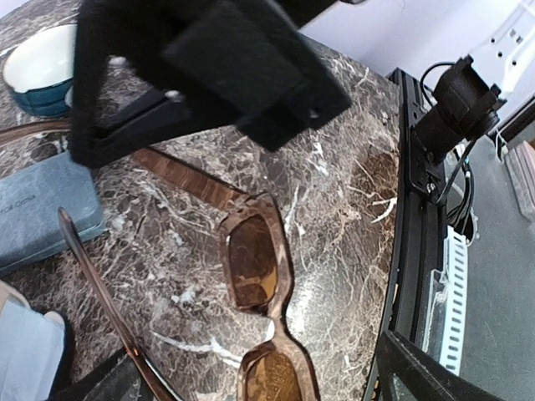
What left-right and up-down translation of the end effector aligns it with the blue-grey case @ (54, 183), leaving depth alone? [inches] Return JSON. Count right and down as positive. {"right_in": -6.1, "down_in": -1.1}
